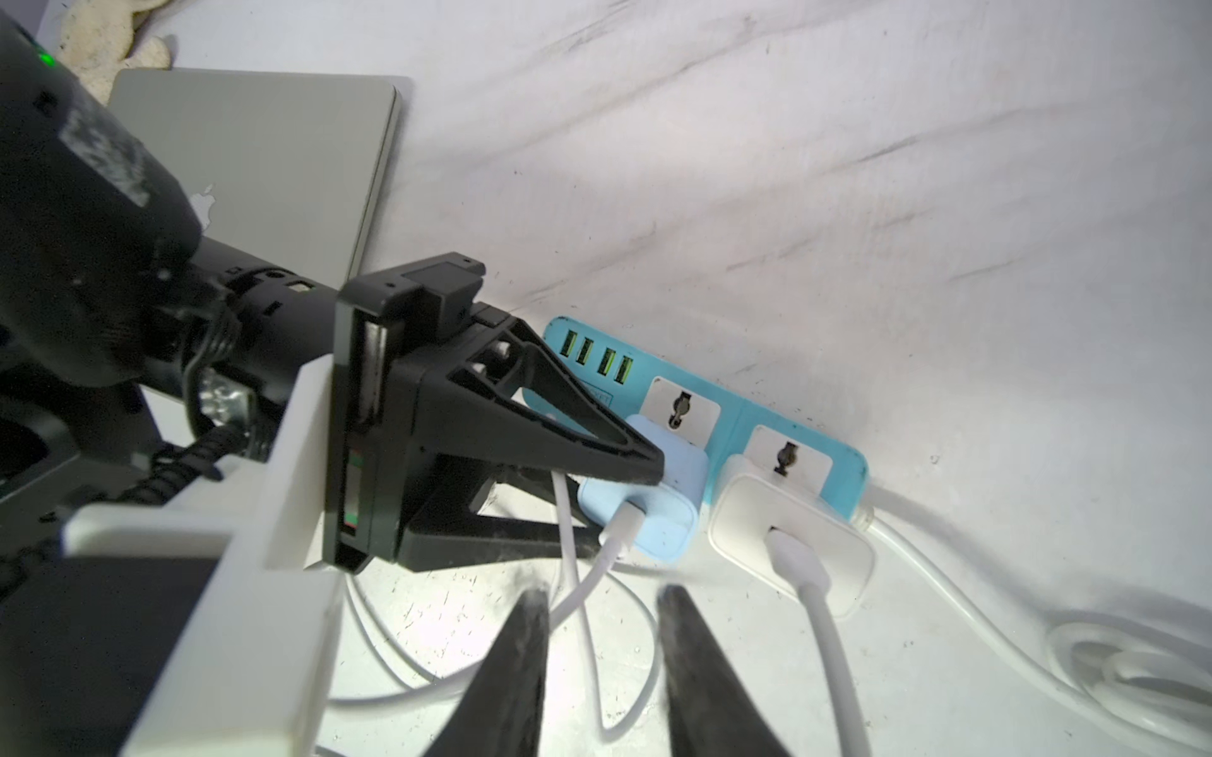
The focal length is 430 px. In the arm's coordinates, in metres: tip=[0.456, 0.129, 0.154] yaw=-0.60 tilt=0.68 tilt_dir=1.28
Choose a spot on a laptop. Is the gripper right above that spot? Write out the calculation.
Laptop: at (271, 146)
Where the gripper would land: (640, 554)
Gap right in the picture ≈ -0.281 m
Gap up in the picture ≈ 0.240 m
Picture right, in the arm's axes = (cos(yaw), sin(yaw)) = (cos(-0.60), sin(-0.60)) = (0.825, -0.565)
Picture up, in the arm's axes = (-sin(yaw), cos(yaw)) = (0.565, 0.825)
Move = gap right * picture right + gap up * picture up = -0.281 * (0.825, -0.565) + 0.240 * (0.565, 0.825) = (-0.096, 0.357) m
Target = tip + move = (0.456, 0.129) + (-0.096, 0.357) = (0.360, 0.486) m
Distance to move = sqrt((-0.096)^2 + 0.357^2) = 0.370 m
Lined up (within 0.02 m)? 0.370 >= 0.02, so no
